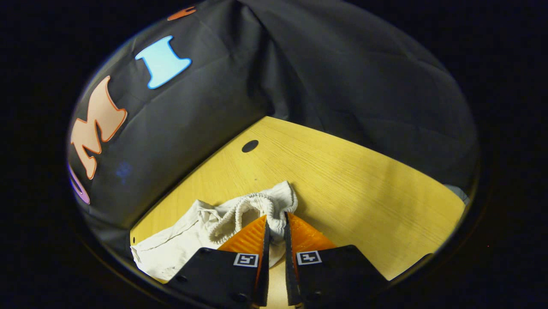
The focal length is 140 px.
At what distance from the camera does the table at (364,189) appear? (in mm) about 169 millimetres
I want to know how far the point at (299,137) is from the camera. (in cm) about 32.9 centimetres
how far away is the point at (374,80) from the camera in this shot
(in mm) about 264 millimetres
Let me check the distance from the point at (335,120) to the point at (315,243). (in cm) about 53.1 centimetres
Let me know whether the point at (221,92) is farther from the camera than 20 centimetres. yes
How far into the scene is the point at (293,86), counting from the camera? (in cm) about 46.2 centimetres
